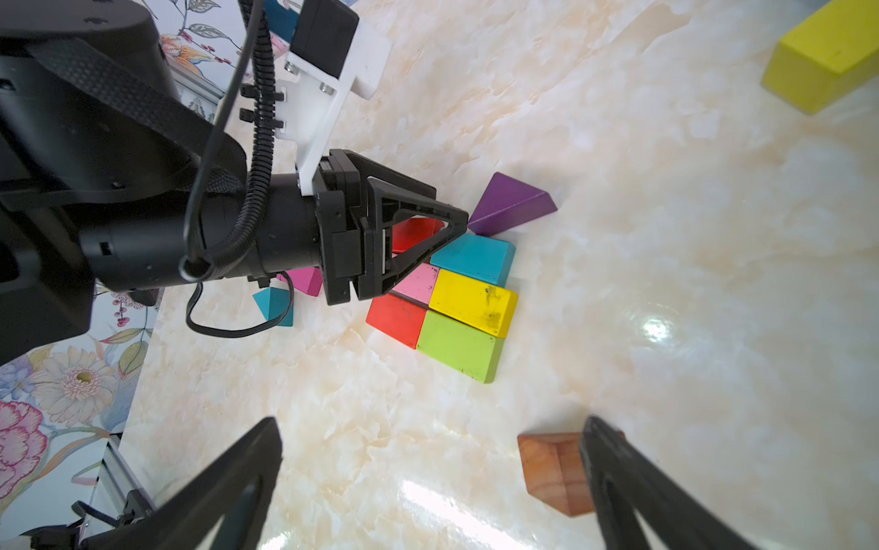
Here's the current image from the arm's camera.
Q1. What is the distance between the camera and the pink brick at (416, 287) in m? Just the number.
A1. 0.250

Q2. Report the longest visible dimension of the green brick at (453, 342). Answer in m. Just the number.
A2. 0.061

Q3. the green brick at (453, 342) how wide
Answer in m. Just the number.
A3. 0.030

